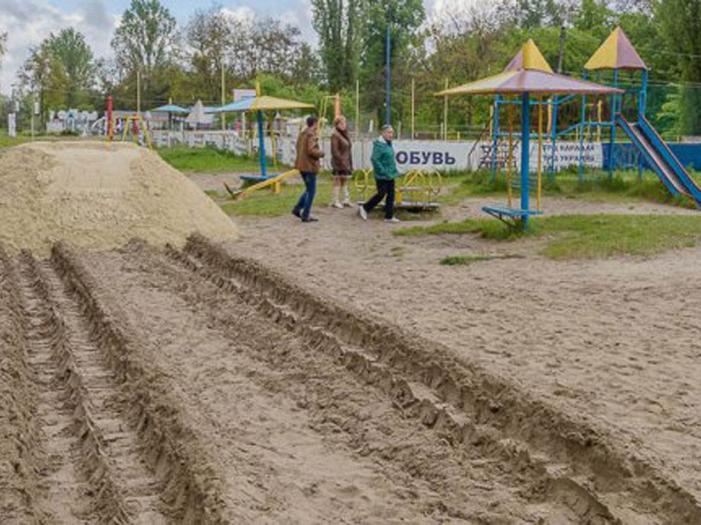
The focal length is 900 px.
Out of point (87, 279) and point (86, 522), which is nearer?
point (86, 522)

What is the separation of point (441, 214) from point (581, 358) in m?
10.2

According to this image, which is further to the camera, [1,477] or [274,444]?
[274,444]

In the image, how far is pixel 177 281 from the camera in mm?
10452

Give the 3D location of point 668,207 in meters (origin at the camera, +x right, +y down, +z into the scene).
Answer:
(6.44, -1.11, 18.34)

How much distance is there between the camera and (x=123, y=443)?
5306 millimetres

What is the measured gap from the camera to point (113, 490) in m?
4.56

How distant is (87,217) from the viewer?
44.4 feet

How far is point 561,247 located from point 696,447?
7.28 metres

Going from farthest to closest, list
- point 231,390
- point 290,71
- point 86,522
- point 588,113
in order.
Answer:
point 290,71 → point 588,113 → point 231,390 → point 86,522

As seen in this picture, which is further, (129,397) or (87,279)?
(87,279)

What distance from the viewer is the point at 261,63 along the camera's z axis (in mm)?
70155

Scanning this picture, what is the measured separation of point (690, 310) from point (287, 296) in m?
3.88

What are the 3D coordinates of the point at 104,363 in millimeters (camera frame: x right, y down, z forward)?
(-1896, 778, 6968)

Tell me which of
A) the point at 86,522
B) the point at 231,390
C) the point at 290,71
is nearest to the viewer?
the point at 86,522

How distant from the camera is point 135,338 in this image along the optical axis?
7273mm

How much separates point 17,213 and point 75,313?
17.4 ft

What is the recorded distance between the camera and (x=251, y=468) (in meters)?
4.85

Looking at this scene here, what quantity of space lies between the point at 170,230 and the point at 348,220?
3566 mm

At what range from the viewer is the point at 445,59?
175ft

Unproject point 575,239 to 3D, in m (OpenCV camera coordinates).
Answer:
(3.17, -0.32, 12.74)

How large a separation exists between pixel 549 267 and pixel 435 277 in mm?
1528

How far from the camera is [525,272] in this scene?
10.7m
